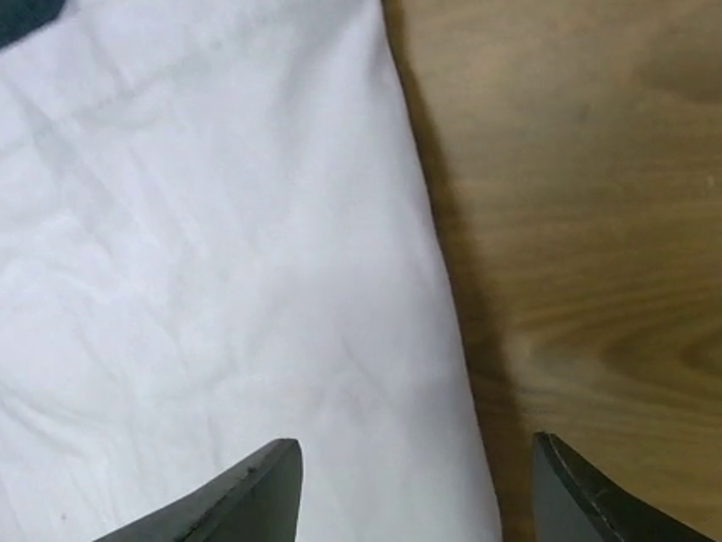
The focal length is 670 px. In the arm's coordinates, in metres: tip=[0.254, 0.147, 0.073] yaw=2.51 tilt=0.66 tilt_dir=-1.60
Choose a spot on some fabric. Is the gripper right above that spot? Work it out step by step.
Fabric: at (168, 265)
Where the gripper would land: (477, 388)
Offset right in the picture ≈ -0.107 m
Offset up in the picture ≈ 0.027 m
Picture right, in the arm's axes = (cos(yaw), sin(yaw)) = (cos(2.51), sin(2.51)) = (-0.807, 0.590)
Picture up, in the arm's axes = (-sin(yaw), cos(yaw)) = (-0.590, -0.807)
Move = offset right × picture right + offset up × picture up = -0.107 × (-0.807, 0.590) + 0.027 × (-0.590, -0.807) = (0.070, -0.085) m
Target = tip + move = (0.254, 0.147) + (0.070, -0.085) = (0.324, 0.062) m
Distance to move = √(0.070² + (-0.085)²) = 0.110 m
Lined up (within 0.02 m)? 0.110 ≥ 0.02, so no
